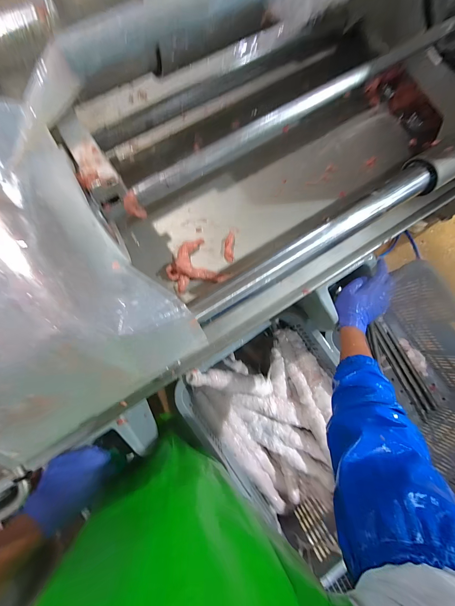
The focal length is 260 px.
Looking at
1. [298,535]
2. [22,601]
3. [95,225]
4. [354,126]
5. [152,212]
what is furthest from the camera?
[298,535]

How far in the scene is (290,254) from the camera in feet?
1.34

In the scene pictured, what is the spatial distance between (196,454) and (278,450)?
1.169 ft

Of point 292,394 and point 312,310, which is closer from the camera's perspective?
point 312,310

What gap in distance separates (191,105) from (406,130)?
464mm

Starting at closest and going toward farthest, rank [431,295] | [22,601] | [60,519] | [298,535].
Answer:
[22,601], [60,519], [298,535], [431,295]

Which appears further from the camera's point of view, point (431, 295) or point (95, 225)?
point (431, 295)

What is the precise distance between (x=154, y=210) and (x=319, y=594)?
52.7 cm

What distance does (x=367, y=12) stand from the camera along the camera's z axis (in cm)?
49.1

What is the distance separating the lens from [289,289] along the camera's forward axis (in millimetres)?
491

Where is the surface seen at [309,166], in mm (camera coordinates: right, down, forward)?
(168, -279, 530)

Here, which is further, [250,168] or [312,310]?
[312,310]

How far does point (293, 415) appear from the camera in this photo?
67.7cm

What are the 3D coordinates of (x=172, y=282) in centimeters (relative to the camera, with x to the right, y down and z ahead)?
(-10.1, -3.7, 47.0)

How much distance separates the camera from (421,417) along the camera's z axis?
87.6 cm

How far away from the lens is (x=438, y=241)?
1.57m

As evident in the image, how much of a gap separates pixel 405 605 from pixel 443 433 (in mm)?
860

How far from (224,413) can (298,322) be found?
302 mm

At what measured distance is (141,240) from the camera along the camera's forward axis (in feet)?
1.58

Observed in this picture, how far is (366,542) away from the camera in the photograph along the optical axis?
0.23m

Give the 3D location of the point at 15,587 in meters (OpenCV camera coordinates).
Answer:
(-0.247, 0.331, 0.301)

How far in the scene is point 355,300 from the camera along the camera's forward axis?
52.1 cm

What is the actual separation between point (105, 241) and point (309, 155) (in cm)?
47.4
